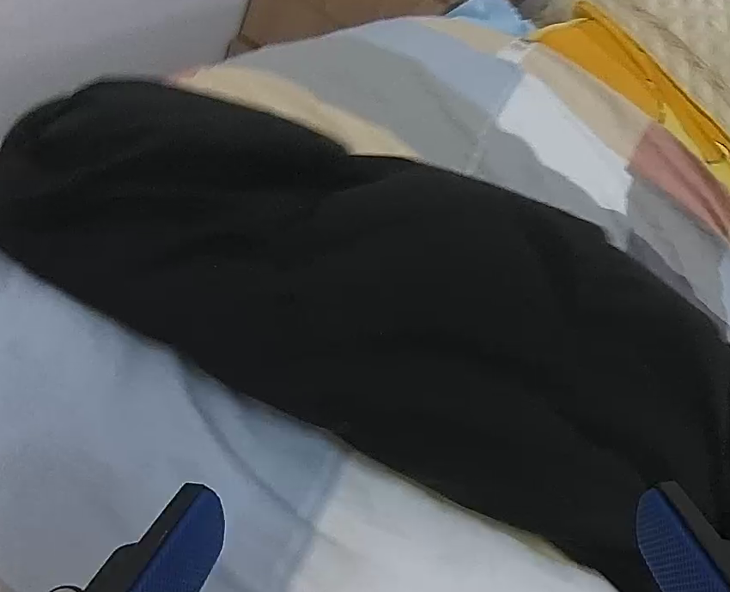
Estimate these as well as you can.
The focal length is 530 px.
**Question:** From where this photo was taken, how far away is the outstretched sleeve at <200, 202> (mm)?
**Answer:** 263

**Question:** Which is nearer to us in this shot, the surface at <159, 274> or the surface at <594, 32>?
**Answer:** surface at <159, 274>

**Question:** How far is the surface at <398, 292> from me, looking through this camera (mm)?
**Answer:** 255

**Question:** In this image, is the surface at <548, 570> over 100 millimetres away from the camera? (Y/N)
**Answer:** Y

**Question:** Camera distance of the surface at <139, 128> (mm)?
**Answer:** 259

**Question:** Give me the depth of the surface at <216, 335>. [mm]
**Answer:** 234

